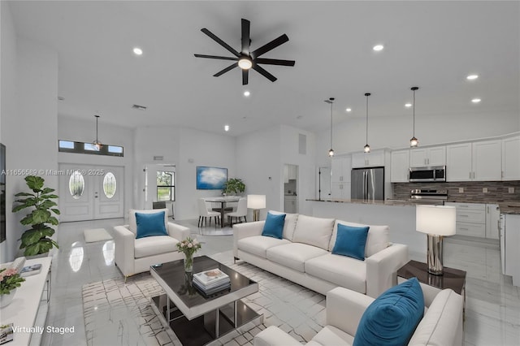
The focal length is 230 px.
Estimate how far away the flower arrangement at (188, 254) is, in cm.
239.3
